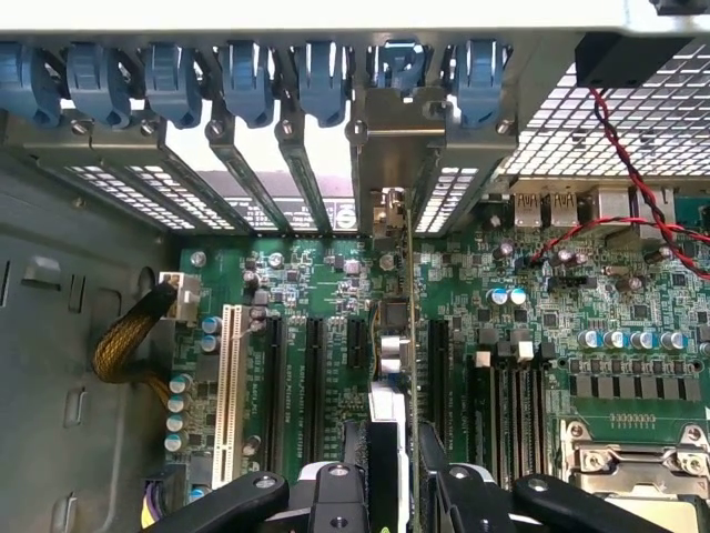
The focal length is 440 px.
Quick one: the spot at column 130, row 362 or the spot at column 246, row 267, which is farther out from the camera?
The spot at column 246, row 267.
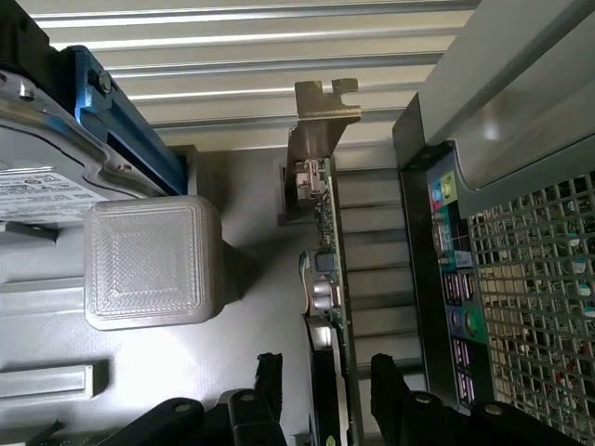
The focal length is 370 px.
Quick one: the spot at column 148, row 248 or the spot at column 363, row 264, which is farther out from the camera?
The spot at column 363, row 264.
